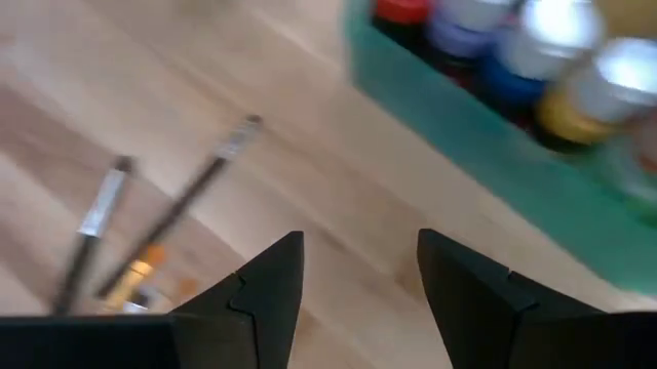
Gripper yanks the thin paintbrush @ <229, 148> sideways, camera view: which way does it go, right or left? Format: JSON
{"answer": "right"}
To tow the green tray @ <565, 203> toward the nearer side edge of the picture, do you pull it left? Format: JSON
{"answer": "no"}
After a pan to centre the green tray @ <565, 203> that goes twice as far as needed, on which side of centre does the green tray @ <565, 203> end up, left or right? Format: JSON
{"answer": "left"}
